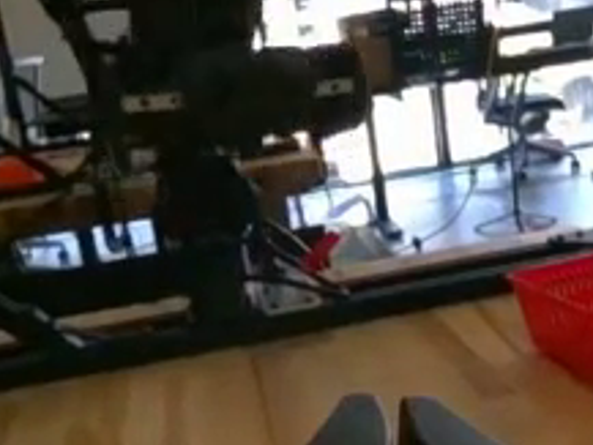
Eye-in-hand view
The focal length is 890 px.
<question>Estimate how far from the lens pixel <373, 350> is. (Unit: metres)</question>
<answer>0.705</answer>
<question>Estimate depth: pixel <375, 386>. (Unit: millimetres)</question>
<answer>633</answer>
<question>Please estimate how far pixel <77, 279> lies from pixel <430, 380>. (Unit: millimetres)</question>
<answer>964</answer>
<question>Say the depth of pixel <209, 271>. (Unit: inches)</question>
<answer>30.0</answer>
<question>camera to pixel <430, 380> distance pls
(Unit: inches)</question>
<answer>24.7</answer>
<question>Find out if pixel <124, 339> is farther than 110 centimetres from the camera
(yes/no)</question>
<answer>No.</answer>
